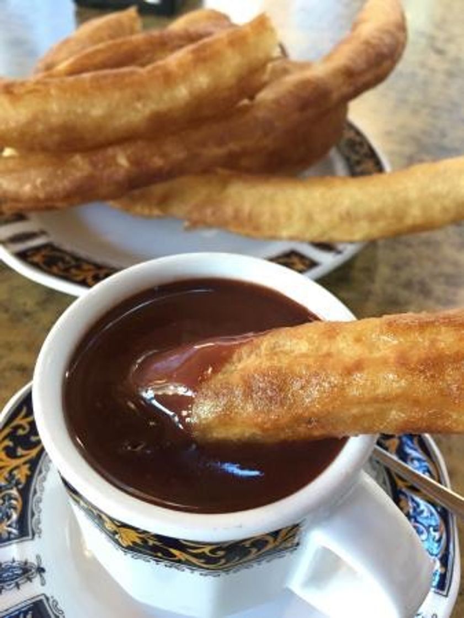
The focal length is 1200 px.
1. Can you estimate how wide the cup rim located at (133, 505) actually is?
Approximately 73 mm.
